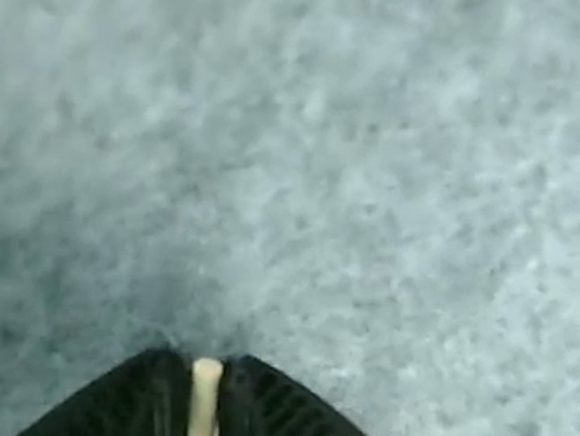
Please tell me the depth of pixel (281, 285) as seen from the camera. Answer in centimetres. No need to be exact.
Approximately 11 cm.
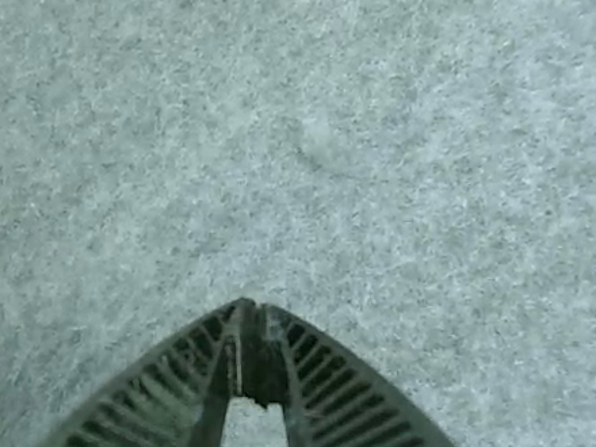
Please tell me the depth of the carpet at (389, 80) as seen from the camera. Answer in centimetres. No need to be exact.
Approximately 23 cm.
